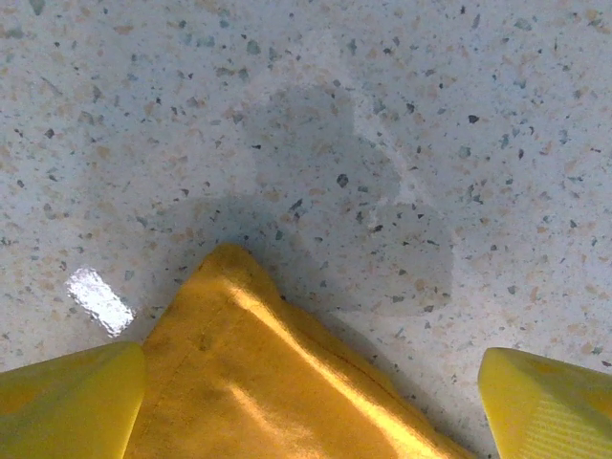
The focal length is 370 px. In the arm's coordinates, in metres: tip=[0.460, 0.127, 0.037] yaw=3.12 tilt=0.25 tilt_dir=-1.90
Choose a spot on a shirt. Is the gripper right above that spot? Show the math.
Shirt: pixel (250, 383)
Going straight down, the gripper lands at: (306, 327)
Error right in the picture ≈ -0.018 m
Error up in the picture ≈ -0.020 m
Picture right, in the arm's axes = (cos(yaw), sin(yaw)) = (cos(3.12), sin(3.12)) = (-1.000, 0.022)
Picture up, in the arm's axes = (-sin(yaw), cos(yaw)) = (-0.022, -1.000)
Move = error right × picture right + error up × picture up = -0.018 × (-1.000, 0.022) + (-0.020) × (-0.022, -1.000) = (0.018, 0.020) m
New position = tip + move = (0.460, 0.127) + (0.018, 0.020) = (0.478, 0.147) m
Length of the move = √(0.018² + 0.020²) = 0.027 m
Lined up (within 0.02 m)? 0.027 ≥ 0.02, so no
